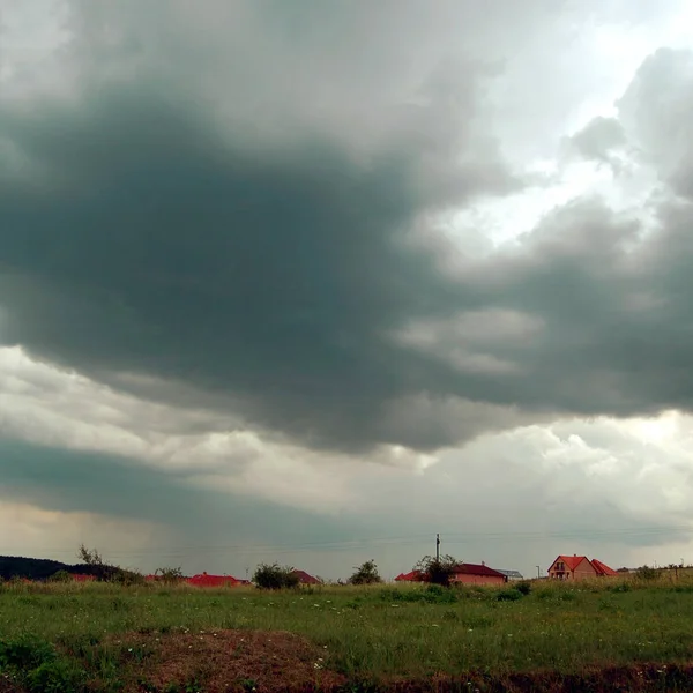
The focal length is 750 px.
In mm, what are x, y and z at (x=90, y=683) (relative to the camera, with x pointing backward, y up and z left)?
(-13203, -5919, 4497)

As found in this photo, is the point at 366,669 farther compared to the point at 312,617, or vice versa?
the point at 312,617

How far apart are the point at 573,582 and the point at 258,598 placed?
792 inches

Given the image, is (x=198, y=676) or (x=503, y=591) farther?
(x=503, y=591)

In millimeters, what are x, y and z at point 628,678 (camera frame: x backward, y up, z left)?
(-14523, -6421, -5461)

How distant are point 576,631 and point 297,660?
8.15 meters

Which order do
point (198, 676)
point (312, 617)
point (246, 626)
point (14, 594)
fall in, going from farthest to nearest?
point (14, 594)
point (312, 617)
point (246, 626)
point (198, 676)

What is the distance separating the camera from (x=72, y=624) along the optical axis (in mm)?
17703

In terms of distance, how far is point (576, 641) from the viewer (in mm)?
16812

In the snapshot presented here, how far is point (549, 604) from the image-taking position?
29969mm

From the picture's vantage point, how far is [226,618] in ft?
63.0

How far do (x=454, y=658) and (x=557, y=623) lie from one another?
7625 millimetres

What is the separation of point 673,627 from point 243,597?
66.6 ft

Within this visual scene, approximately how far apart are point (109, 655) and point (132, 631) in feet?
6.13

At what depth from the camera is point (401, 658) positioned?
14.9m

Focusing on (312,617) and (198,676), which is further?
(312,617)

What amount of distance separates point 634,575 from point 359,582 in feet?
60.6

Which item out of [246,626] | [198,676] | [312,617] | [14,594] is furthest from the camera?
[14,594]

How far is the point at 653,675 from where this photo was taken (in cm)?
1476

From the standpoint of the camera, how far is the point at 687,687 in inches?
564

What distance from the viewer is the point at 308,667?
1441 cm

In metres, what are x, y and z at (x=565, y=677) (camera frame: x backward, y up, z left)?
(-14.38, -6.33, -4.19)

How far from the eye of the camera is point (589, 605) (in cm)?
2881
